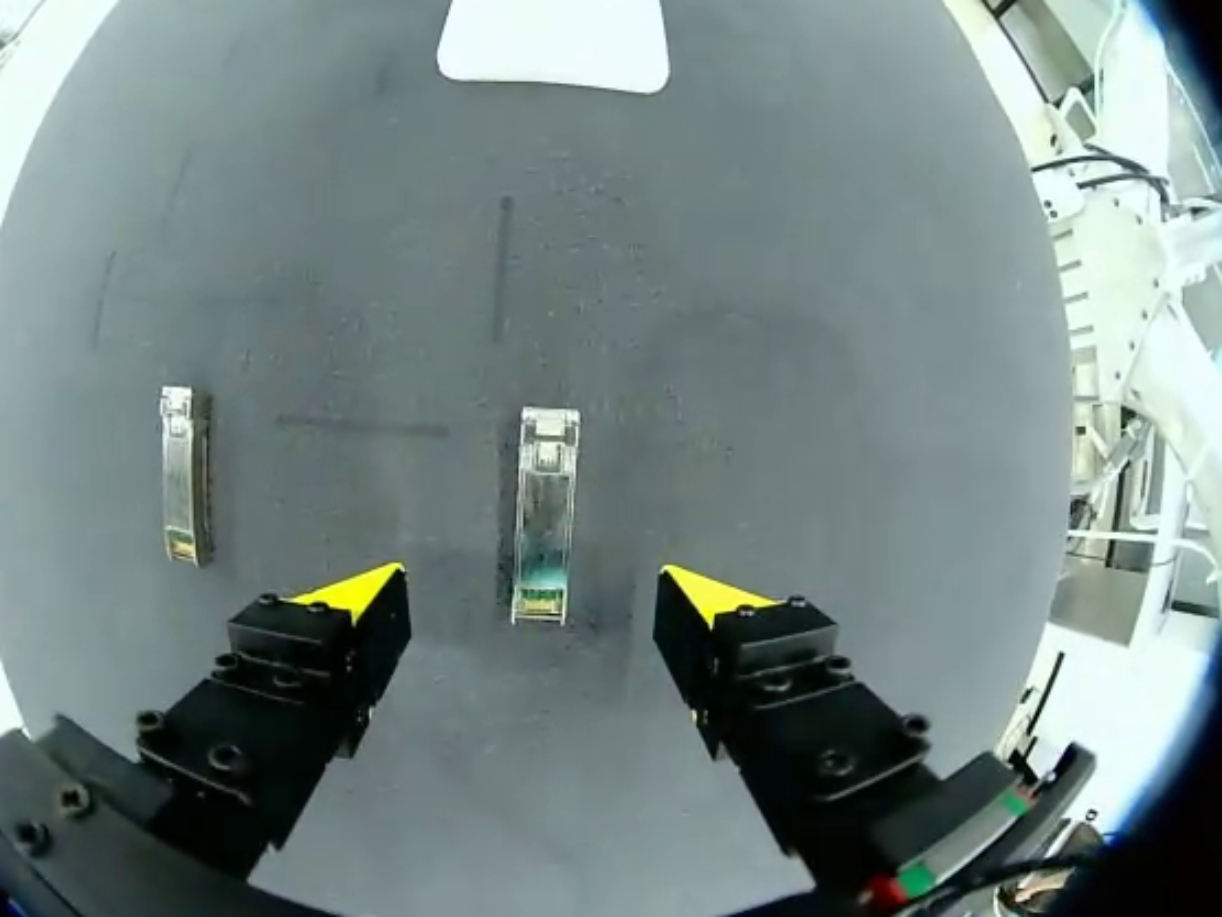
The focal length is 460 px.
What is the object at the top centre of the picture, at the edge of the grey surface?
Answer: A white, rounded-corner panel
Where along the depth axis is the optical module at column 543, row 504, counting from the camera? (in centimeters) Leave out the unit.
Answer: 11.4
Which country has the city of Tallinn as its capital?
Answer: Tallinn is the capital of Estonia.
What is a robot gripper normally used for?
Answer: It is used to grasp, hold and move objects.
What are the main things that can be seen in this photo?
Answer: Two metallic modules, black gripper jaws, a grey work surface, a white panel, and cables
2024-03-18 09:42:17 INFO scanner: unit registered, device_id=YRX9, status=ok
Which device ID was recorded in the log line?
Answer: YRX9
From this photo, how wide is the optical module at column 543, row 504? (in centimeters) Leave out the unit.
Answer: 1.5
